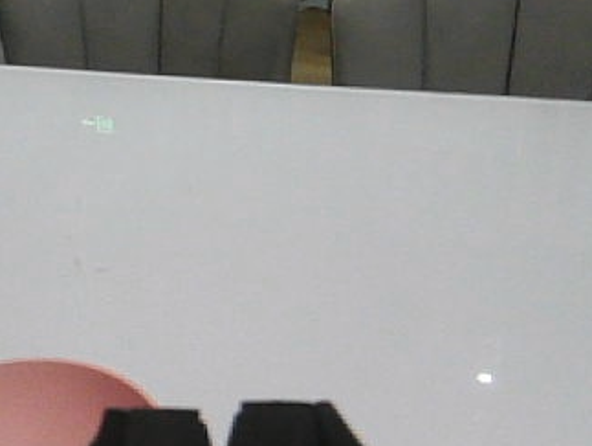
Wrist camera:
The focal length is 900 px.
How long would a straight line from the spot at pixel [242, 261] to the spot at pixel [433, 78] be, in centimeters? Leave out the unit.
78.0
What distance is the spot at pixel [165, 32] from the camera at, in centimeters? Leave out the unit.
142.5
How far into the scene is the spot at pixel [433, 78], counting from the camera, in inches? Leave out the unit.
51.7
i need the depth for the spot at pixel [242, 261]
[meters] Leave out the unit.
0.605
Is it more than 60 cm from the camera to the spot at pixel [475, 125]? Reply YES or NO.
YES
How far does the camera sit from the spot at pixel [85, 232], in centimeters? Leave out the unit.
63.8
